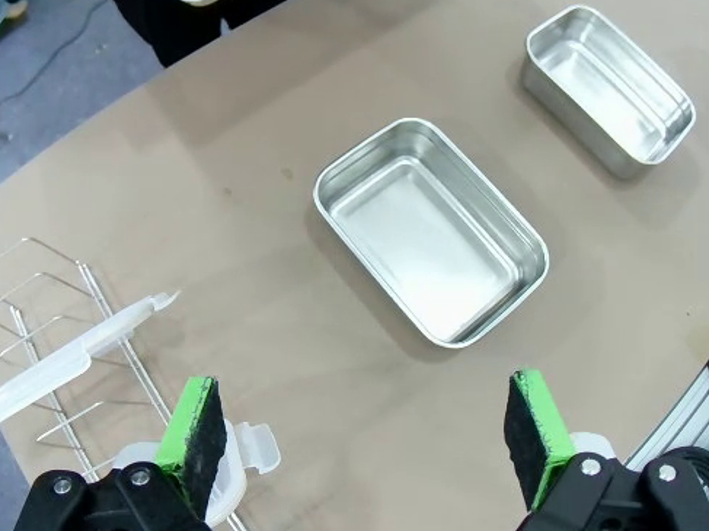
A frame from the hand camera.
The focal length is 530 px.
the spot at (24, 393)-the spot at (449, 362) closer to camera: The spot at (24, 393)
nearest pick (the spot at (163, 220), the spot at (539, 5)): The spot at (163, 220)
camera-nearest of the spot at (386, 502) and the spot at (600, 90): The spot at (386, 502)
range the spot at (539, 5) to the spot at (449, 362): 44.1cm
